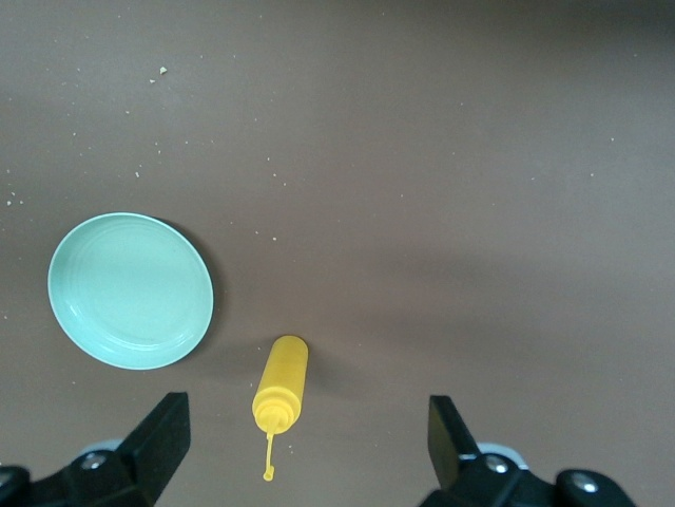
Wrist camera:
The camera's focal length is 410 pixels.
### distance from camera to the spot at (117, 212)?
46.7 cm.

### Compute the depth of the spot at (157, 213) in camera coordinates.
49.5 cm.

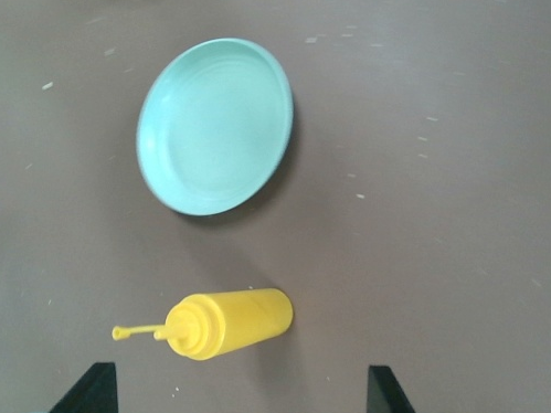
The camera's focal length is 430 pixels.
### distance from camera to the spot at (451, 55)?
39.5 cm.

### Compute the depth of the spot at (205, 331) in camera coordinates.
29.9 cm.

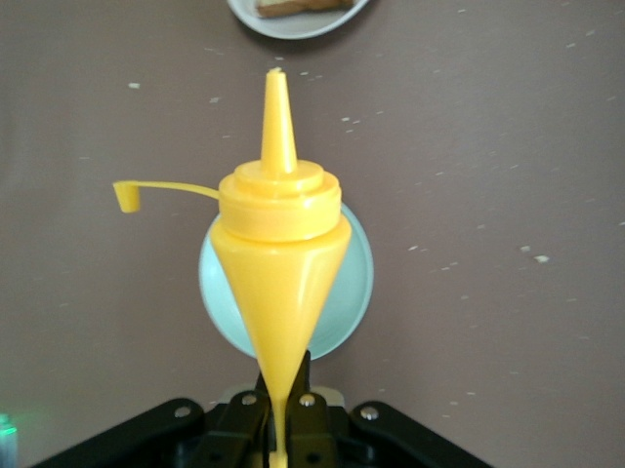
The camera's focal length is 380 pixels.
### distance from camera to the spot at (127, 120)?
50.3 cm.

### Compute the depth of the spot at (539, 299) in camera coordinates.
36.5 cm.

